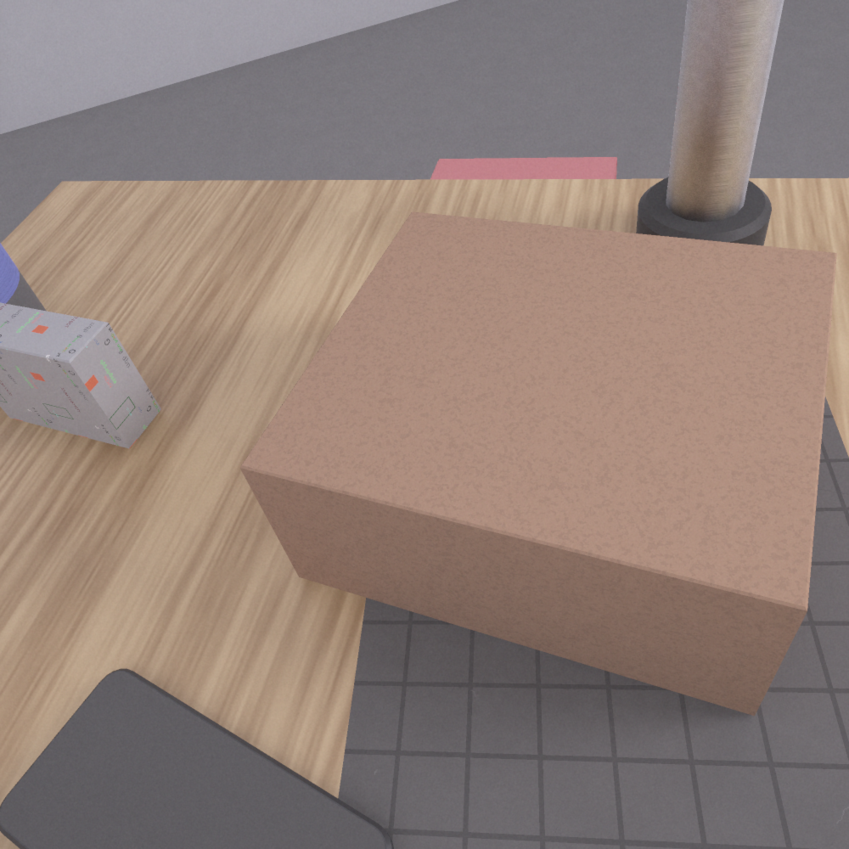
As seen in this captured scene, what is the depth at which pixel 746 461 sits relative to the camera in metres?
0.24

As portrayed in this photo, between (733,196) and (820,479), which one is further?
(733,196)

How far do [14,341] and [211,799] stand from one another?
0.25m

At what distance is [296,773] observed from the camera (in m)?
0.27

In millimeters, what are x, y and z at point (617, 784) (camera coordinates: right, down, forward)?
(68, 127, 262)

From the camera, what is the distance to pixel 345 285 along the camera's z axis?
1.571ft

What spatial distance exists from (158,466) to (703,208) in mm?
327

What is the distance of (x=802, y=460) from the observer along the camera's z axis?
24.1 cm

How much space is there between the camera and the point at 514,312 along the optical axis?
311mm

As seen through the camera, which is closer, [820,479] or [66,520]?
[820,479]

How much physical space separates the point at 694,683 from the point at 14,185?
8.778ft

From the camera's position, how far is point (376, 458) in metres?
0.27

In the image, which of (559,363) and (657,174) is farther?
(657,174)

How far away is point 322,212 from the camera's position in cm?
54.1

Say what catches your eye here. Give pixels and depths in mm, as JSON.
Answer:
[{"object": "box", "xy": [71, 377], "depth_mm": 370}]

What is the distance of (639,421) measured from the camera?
26.2 cm

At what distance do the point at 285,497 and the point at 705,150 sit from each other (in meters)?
0.28

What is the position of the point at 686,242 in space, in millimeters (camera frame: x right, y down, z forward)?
(115, -80, 324)
